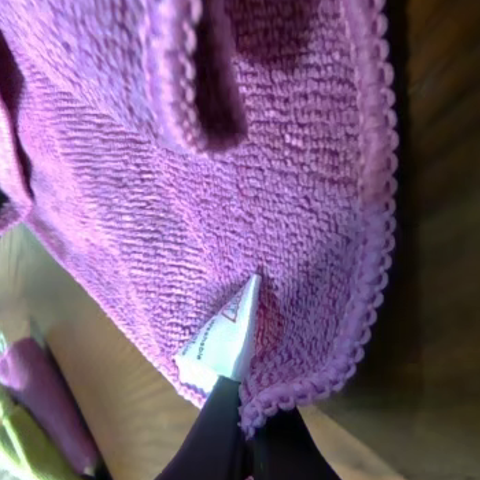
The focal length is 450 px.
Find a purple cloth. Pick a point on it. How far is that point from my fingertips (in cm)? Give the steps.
Where the fingertips would meet: at (244, 398), depth ≈ 9.5 cm
Purple cloth: at (28, 375), depth ≈ 37.7 cm
Forward = object depth - fingertip depth = 37.7 - 9.5 = 28.2 cm
Right of the fingertips ≈ -18.5 cm
Down from the fingertips ≈ 8.4 cm
Straight-line distance = √(forward² + right² + down²) = √(28.2² + (-18.5)² + 8.4²) = 34.8 cm
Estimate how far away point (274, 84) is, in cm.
6.6
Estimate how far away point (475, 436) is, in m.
0.062
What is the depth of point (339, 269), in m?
0.070
